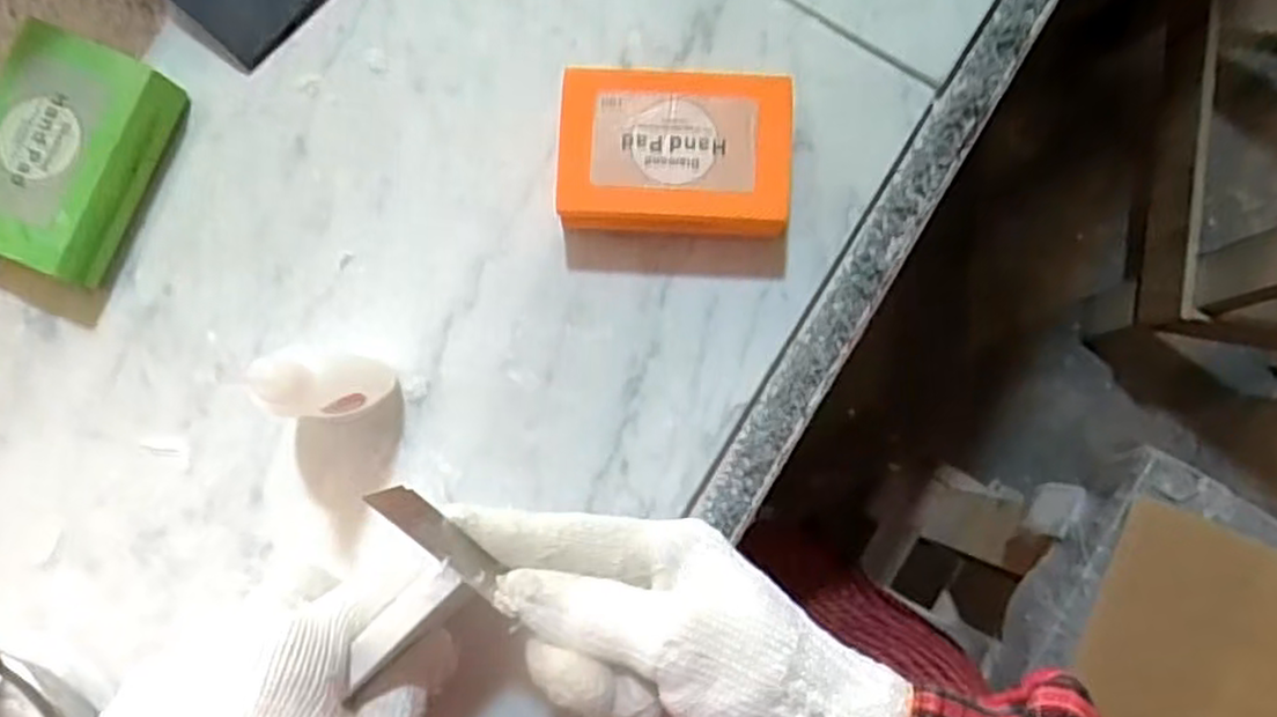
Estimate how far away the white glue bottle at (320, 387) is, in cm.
31.3
